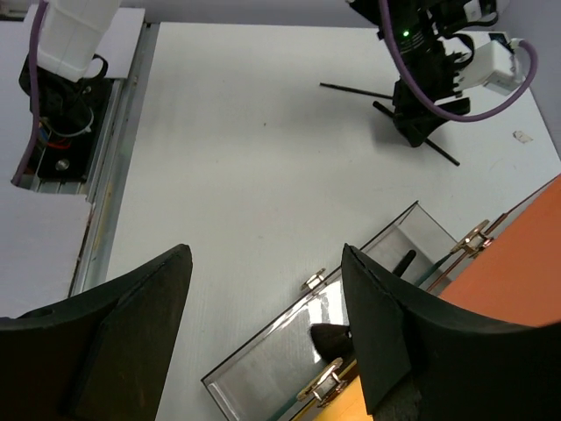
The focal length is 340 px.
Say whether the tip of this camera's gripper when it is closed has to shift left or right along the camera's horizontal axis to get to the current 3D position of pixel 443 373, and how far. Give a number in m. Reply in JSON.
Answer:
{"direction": "right", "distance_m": 0.035}

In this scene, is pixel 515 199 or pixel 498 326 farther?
pixel 515 199

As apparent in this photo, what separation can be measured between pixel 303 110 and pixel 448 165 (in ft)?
0.831

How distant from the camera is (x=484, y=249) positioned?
0.241 m

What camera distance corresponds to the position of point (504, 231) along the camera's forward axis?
24.3cm

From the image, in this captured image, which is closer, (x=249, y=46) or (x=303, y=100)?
(x=303, y=100)

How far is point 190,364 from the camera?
1.346 feet

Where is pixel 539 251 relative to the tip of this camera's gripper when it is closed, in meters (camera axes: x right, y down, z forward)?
(0.187, 0.008, 0.087)

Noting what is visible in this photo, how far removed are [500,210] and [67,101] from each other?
64.3 centimetres

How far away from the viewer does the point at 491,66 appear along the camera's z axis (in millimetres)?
405

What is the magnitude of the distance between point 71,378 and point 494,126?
69.0cm

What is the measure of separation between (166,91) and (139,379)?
586 millimetres

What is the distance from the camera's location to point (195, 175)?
52.4 centimetres

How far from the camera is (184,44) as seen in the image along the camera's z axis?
647mm

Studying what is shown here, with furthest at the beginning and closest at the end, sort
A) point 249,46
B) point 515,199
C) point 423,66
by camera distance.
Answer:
point 249,46 > point 515,199 > point 423,66

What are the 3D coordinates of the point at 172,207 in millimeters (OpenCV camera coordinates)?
(-158, -12, 499)

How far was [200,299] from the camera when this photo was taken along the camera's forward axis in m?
0.444

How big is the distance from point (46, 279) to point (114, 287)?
1.442ft

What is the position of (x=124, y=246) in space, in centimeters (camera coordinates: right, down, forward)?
(-21.4, 4.3, 46.8)

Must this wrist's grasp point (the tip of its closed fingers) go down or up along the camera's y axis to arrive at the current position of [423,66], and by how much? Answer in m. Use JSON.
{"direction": "up", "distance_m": 0.203}

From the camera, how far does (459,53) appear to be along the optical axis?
0.438 m

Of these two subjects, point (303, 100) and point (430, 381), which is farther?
point (303, 100)

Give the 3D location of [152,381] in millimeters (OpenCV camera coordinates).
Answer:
(-39, 51, 104)

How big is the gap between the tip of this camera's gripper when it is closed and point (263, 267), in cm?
32.2

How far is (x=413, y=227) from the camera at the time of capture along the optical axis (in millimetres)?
500

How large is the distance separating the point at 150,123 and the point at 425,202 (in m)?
0.457

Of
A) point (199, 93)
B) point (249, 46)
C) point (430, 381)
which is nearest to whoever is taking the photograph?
point (430, 381)
